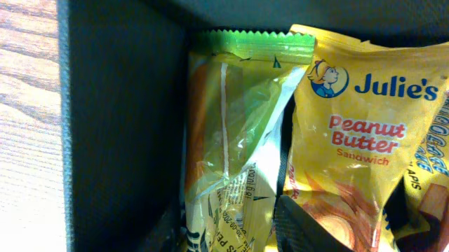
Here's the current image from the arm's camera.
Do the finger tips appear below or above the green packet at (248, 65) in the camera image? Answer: In the camera image, the finger tips are below the green packet at (248, 65).
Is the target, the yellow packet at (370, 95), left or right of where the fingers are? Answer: Looks like right.
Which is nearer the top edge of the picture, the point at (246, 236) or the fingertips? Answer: The fingertips are nearer the top of the picture than the point at (246, 236).
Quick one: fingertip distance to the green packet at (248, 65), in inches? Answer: That's about 2.3 in.
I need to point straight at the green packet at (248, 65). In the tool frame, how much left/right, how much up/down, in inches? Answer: Shift 0.3 in to the right and 2.2 in up.
